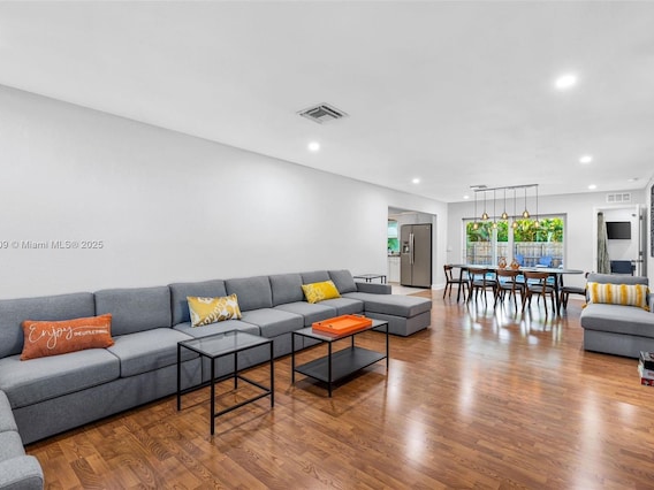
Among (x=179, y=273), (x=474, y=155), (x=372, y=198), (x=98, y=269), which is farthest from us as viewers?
(x=372, y=198)

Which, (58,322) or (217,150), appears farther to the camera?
(217,150)

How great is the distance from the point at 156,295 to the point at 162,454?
67.5 inches

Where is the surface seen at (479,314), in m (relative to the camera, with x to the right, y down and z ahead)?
(2.82, 1.29, 6.28)

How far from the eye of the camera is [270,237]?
196 inches

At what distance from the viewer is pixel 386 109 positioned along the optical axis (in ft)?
10.6

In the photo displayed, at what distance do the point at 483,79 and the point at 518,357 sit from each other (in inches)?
122

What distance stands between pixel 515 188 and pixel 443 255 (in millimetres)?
3249

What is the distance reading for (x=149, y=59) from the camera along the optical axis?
237 cm

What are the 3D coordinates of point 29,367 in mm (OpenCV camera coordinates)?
(-2073, 853, 2329)

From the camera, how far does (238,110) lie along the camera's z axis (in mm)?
3282

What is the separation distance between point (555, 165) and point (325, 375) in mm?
4919

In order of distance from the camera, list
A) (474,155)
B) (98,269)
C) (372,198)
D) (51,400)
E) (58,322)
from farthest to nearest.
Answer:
(372,198) > (474,155) > (98,269) > (58,322) > (51,400)

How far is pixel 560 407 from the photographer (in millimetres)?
2790

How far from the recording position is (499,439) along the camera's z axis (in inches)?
91.9

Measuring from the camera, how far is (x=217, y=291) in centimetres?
401

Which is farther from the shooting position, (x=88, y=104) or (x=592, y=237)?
(x=592, y=237)

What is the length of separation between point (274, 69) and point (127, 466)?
2.82 metres

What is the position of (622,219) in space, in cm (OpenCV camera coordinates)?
(716, -63, 828)

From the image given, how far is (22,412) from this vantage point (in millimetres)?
2162

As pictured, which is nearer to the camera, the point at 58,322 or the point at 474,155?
the point at 58,322

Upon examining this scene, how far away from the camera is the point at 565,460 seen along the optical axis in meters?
2.12

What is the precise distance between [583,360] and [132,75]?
5321mm
